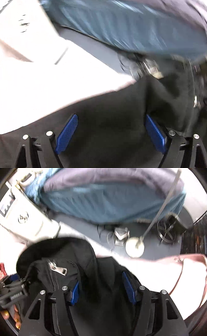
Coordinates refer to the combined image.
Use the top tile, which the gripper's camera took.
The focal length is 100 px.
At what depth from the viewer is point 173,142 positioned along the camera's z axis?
1.79 inches

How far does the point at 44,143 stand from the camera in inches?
2.00

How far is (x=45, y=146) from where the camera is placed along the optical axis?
1.92 inches

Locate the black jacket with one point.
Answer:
(126,122)

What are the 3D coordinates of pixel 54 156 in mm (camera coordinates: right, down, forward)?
(-32, 45, 40)

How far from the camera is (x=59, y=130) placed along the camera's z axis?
0.072m

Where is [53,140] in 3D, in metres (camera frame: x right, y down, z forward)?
(-0.043, 0.047, 0.062)

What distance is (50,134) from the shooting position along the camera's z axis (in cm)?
6.3

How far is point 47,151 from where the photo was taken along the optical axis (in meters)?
0.044

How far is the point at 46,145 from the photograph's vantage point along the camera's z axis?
49 millimetres

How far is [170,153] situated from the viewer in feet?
0.121
